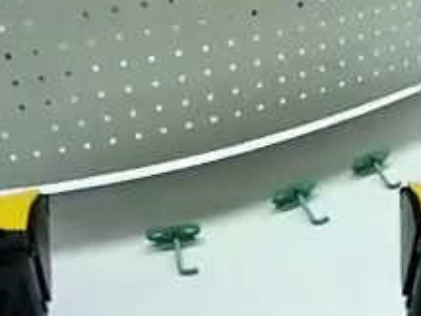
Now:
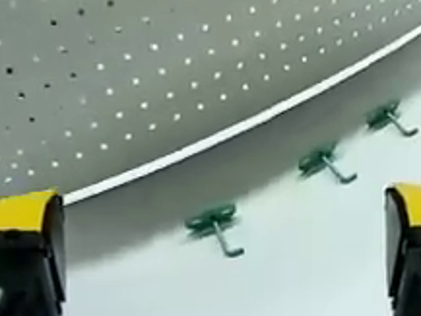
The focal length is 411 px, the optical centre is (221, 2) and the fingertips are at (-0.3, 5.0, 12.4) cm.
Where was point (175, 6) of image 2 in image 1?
[183, 22]
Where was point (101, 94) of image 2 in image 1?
[93, 95]
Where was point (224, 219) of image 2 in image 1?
[187, 237]
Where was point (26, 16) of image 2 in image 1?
[33, 8]
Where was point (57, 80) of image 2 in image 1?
[52, 75]
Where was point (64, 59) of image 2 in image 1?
[63, 55]
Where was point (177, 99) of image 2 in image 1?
[166, 114]
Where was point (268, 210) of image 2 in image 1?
[235, 236]
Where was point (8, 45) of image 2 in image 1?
[11, 33]
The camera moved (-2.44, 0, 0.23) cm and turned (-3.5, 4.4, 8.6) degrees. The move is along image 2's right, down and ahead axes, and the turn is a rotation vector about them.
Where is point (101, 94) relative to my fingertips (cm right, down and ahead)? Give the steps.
Same point in image 1: (93, 95)
Lens distortion: small
Corrected for the turn = (93, 95) rotated by (3.5, -4.4, -8.6) degrees = (73, 92)
Disparity in x = 73 - 101 = -28 px
Pixels from centre = 73 - 221 = -148 px
Depth = (focal length * move right - pixels from centre * move ahead) / disparity = (411 * (-2.44) - (-148) * 0.23) / (-28) = (-1002.84 - (-34.04)) / (-28) = -968.8 / (-28) = 34.6 cm
Right of the camera ≈ -10.6 cm
Down from the camera ≈ 8.0 cm
From the fingertips = (right, down, depth) - fingertips = (-10.6, 8.0, 34.6) - (-0.3, 5.0, 12.4) = (-10.3, 3.0, 22.2) cm
Would closing now pinch that exact spot? no
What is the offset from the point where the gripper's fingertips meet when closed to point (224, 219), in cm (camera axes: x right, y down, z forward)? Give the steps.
Same point in image 1: (187, 237)
Lens distortion: noticeable, but triangulation still works here
Corrected for the turn = (187, 237) rotated by (3.5, -4.4, -8.6) degrees = (190, 211)
Disparity in x = 190 - 224 = -34 px
Pixels from centre = 190 - 221 = -31 px
Depth = (focal length * move right - pixels from centre * move ahead) / disparity = (411 * (-2.44) - (-31) * 0.23) / (-34) = (-1002.84 - (-7.13)) / (-34) = -995.71 / (-34) = 29.3 cm
Right of the camera ≈ 0.2 cm
Down from the camera ≈ 17.2 cm
From the fingertips = (right, down, depth) - fingertips = (0.2, 17.2, 29.3) - (-0.3, 5.0, 12.4) = (0.5, 12.2, 16.9) cm
Would closing now pinch that exact spot? no
